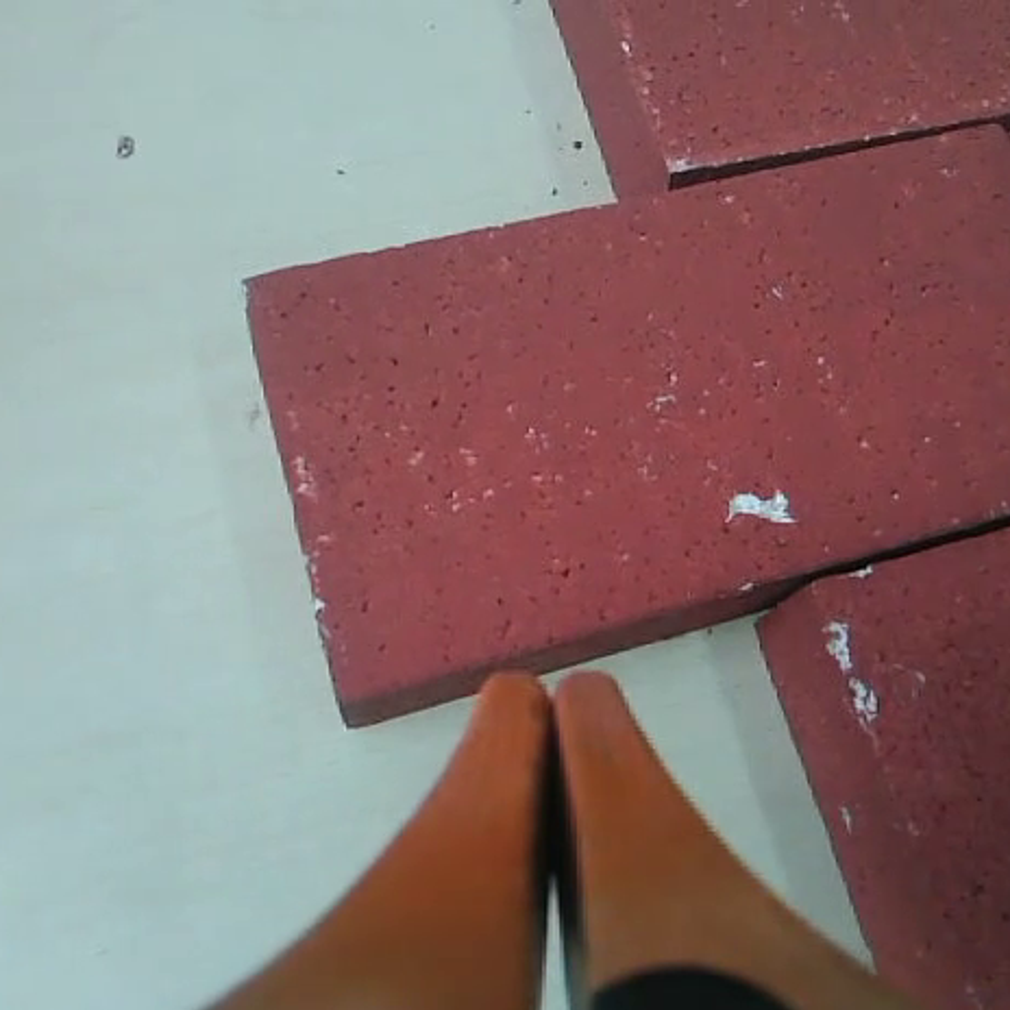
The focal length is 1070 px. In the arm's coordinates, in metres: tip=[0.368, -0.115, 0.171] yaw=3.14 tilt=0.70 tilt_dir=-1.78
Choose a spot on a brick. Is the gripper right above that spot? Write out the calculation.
Brick: at (553, 423)
Going straight down, the gripper lands at: (446, 795)
Offset right in the image ≈ 0.026 m
Offset up in the image ≈ 0.095 m
Image right, in the arm's axes = (cos(yaw), sin(yaw)) = (cos(3.14), sin(3.14)) = (-1.000, 0.002)
Image up, in the arm's axes = (-sin(yaw), cos(yaw)) = (-0.002, -1.000)
Move = offset right * image right + offset up * image up = 0.026 * (-1.000, 0.002) + 0.095 * (-0.002, -1.000) = (-0.026, -0.095) m
New position = tip + move = (0.368, -0.115) + (-0.026, -0.095) = (0.342, -0.210) m
Distance to move = sqrt((-0.026)^2 + (-0.095)^2) = 0.098 m
Lined up (within 0.02 m)? 0.098 >= 0.02, so no
